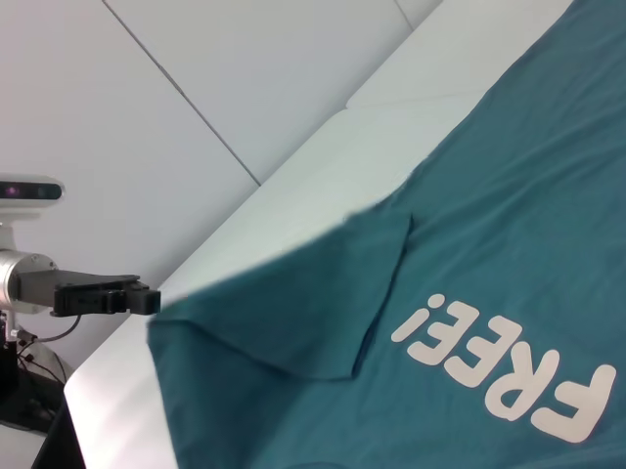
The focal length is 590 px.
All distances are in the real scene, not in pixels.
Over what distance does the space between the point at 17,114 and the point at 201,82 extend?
10.12 inches

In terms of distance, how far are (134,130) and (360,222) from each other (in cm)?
43.0

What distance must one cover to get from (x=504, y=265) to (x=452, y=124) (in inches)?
10.98

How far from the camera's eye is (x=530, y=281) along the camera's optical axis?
41.0 cm

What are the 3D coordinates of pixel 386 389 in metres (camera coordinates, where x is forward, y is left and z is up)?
(0.419, -0.048, -0.108)

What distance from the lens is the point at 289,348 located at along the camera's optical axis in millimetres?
529

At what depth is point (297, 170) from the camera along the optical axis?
89.8 centimetres

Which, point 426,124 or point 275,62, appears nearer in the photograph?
point 426,124

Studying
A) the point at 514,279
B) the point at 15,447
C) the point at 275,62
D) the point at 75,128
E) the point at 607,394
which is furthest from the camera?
the point at 15,447

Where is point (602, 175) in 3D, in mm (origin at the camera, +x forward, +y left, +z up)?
(444, -210, 46)

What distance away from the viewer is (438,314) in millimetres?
443

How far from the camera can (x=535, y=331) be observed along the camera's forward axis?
0.374 meters

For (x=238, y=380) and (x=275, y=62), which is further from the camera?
(x=275, y=62)

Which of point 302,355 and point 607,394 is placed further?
point 302,355

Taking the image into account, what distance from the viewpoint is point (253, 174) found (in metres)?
0.962

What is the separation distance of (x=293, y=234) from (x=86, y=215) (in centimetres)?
33.1

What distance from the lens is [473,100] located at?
687mm

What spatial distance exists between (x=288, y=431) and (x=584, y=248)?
0.821 ft

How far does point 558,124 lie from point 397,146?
23.1cm

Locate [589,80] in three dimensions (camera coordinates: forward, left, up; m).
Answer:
(0.552, -0.249, 0.144)

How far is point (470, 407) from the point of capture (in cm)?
36.2

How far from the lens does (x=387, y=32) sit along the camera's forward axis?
1.035 metres

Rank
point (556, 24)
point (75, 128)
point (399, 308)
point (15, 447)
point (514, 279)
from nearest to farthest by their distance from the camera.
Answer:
point (514, 279) → point (399, 308) → point (556, 24) → point (75, 128) → point (15, 447)
